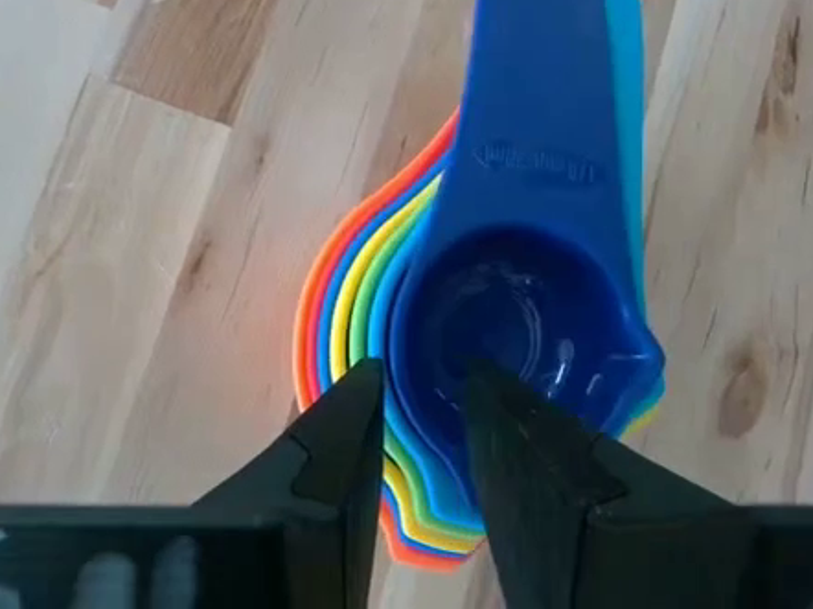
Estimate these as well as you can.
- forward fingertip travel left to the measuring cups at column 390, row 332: 1 cm
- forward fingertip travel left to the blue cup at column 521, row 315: 3 cm
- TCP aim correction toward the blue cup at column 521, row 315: Right: 2 cm, then up: 0 cm
